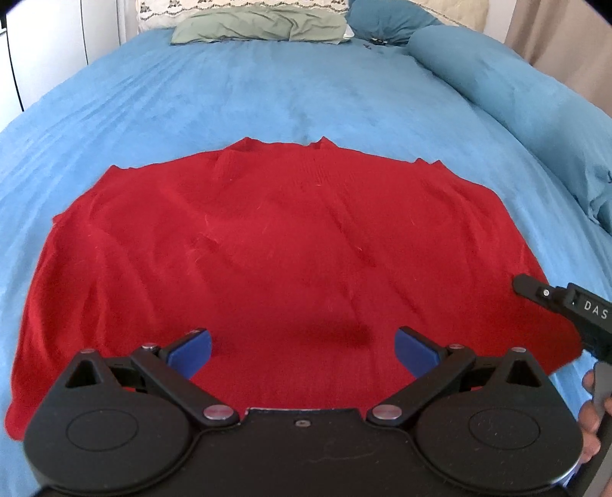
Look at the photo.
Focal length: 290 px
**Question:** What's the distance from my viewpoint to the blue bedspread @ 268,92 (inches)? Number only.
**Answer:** 16.3

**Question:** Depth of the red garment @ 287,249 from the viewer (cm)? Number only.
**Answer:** 20.9

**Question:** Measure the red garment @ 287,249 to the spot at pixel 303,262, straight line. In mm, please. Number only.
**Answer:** 17

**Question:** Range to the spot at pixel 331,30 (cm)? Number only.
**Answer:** 74.9

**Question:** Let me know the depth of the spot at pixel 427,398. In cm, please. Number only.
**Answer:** 6.5

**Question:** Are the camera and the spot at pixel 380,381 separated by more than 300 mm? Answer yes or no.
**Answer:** No.

